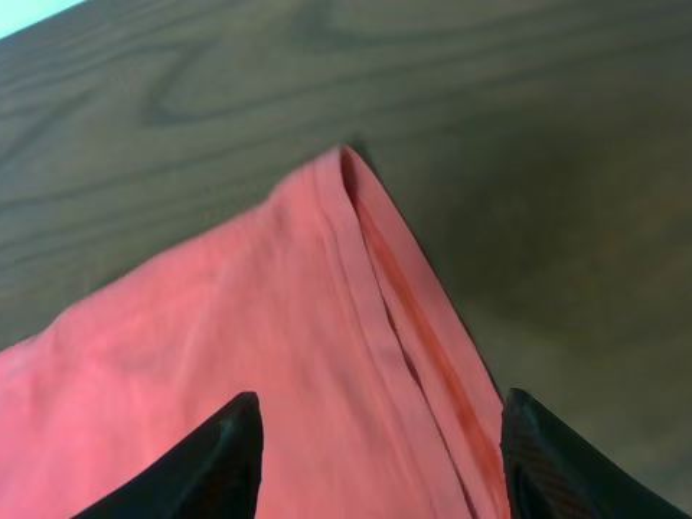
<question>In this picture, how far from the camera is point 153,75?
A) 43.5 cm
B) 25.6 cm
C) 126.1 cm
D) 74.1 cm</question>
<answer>B</answer>
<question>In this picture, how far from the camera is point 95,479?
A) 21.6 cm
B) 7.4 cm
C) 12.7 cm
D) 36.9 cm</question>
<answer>A</answer>
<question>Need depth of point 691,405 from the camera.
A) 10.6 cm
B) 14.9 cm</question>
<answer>B</answer>
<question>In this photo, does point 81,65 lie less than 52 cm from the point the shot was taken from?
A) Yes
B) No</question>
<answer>A</answer>
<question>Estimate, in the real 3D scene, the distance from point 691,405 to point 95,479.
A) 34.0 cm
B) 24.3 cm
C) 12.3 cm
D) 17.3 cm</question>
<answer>B</answer>
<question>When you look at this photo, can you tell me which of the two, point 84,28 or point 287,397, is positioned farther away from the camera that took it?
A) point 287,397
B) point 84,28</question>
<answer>B</answer>
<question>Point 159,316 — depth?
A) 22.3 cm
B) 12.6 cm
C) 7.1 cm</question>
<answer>A</answer>
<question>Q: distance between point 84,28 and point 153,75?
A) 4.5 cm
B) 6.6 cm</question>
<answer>B</answer>
